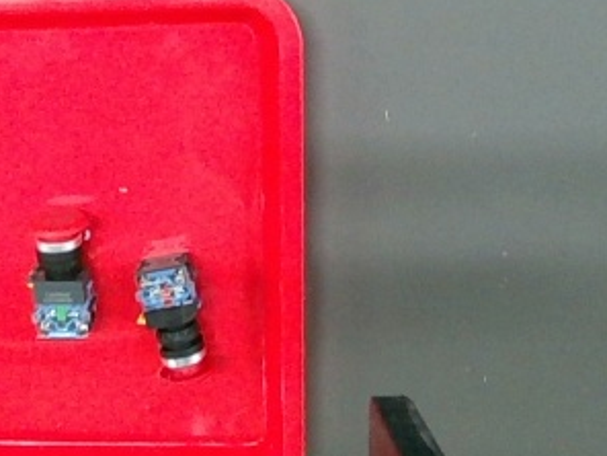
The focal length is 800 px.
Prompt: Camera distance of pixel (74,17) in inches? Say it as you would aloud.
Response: eighteen inches

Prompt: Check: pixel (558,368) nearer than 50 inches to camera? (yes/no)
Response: yes

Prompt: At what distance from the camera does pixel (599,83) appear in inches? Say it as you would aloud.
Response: twenty inches

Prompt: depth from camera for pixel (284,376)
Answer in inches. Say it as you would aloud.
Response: twenty-one inches

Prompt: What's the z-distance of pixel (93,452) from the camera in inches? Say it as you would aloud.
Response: twenty-two inches

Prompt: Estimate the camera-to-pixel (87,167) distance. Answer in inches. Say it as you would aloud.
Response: nineteen inches

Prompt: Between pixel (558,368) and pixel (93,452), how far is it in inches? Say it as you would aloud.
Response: twelve inches

